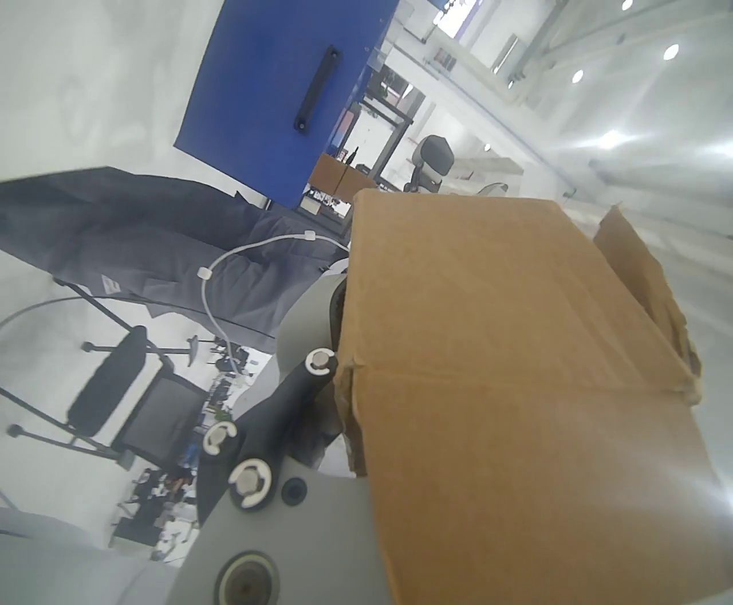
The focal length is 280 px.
foreground pick, point (267, 437) vs point (113, 403):
point (267, 437)
foreground pick, point (618, 295) vs point (114, 330):
point (618, 295)
foreground pick, point (597, 180) vs point (409, 329):
point (409, 329)
camera-to-point (216, 445) distance:
0.070 m
Distance (point (618, 295), point (267, 437)):
0.115 m
